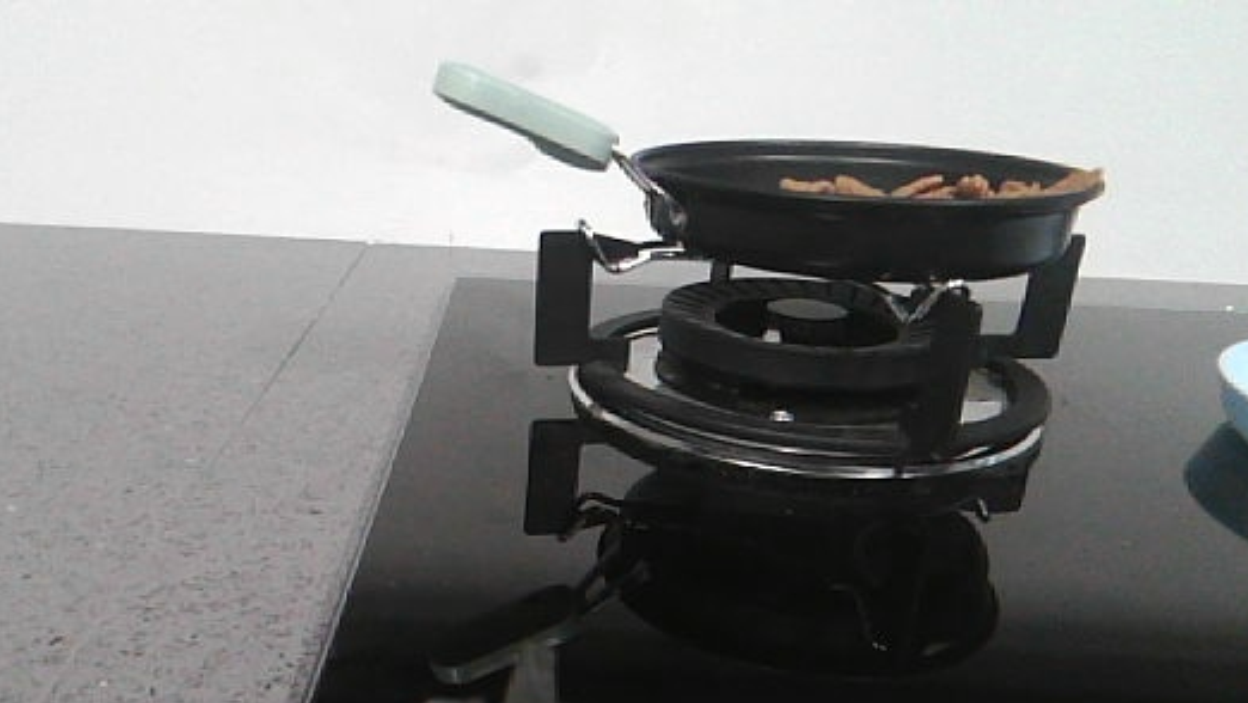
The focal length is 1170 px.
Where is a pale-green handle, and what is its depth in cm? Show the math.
Location: (527, 113)
Edges: (436, 78), (615, 157)
Size in pixels = sqrt((615 - 436)^2 + (157 - 78)^2) = 196 px
Physical size: about 6.4 cm
Distance = focal length * physical size / size in pixels = 1170 * 6.4 / 196 = 38.2 cm
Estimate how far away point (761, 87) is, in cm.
67.4
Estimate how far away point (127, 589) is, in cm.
31.1
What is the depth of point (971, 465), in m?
0.39
